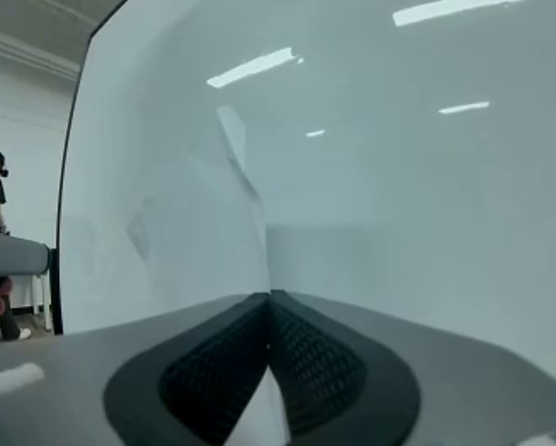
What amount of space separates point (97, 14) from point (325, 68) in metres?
3.780

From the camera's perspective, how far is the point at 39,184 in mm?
2147

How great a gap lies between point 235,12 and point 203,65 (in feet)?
0.233

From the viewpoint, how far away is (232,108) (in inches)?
8.80

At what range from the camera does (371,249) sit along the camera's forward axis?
0.564ft

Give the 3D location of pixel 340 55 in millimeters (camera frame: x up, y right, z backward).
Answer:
(128, 51, -169)

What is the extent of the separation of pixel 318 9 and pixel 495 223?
8.50 inches

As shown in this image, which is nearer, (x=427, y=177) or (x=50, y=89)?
(x=427, y=177)

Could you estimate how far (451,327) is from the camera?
0.149 metres

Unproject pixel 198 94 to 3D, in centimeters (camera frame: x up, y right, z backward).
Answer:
(13.7, -8.8, -24.7)

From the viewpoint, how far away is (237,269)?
0.227 meters

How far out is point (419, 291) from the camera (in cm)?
15.9

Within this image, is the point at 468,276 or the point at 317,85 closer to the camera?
the point at 468,276

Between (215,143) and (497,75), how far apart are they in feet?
0.779

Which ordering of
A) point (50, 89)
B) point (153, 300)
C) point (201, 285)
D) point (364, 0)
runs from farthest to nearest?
point (50, 89) → point (153, 300) → point (201, 285) → point (364, 0)

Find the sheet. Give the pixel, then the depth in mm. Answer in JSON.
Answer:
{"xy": [194, 225], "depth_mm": 252}

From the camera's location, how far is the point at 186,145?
25.7 cm

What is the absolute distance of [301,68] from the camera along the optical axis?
0.186m
